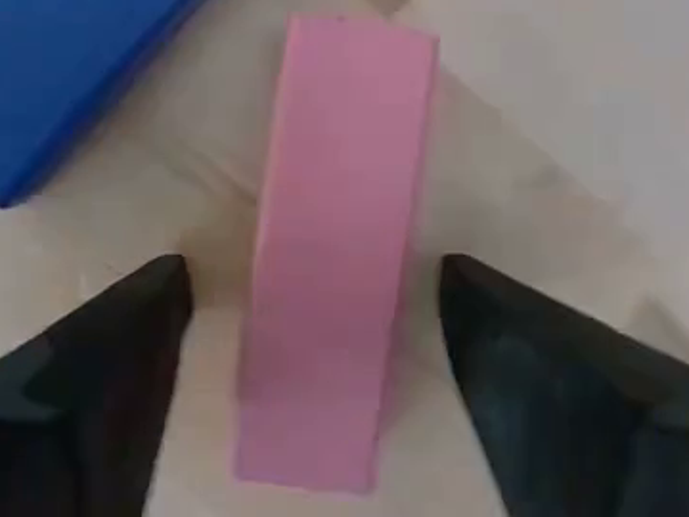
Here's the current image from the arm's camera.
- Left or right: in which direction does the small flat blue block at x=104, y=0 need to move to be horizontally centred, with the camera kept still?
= right
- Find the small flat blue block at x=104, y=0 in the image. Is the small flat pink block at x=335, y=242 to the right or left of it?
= right
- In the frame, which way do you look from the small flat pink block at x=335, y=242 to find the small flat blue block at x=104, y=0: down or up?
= up
